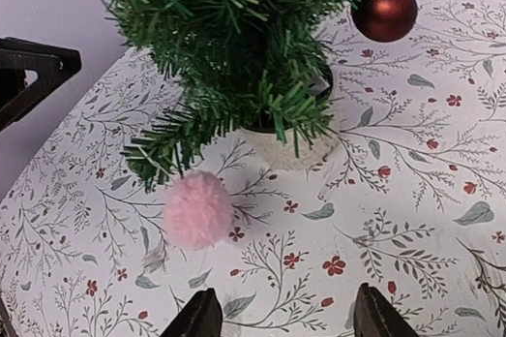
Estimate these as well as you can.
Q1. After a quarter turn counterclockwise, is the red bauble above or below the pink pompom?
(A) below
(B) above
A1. (B)

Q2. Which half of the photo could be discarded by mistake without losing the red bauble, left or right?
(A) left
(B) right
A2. (A)

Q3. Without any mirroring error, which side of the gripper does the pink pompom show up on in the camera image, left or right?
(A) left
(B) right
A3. (A)

